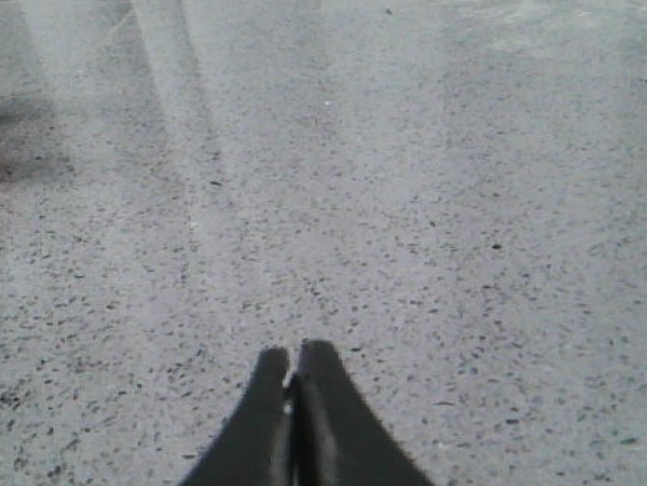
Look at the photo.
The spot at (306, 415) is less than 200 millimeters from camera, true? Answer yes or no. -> Yes.
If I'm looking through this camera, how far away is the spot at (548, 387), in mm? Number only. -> 208
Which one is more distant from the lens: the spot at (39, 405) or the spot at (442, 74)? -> spot at (442, 74)
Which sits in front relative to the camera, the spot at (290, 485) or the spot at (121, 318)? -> spot at (290, 485)
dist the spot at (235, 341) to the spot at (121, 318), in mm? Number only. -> 43
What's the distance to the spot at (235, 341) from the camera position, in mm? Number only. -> 231
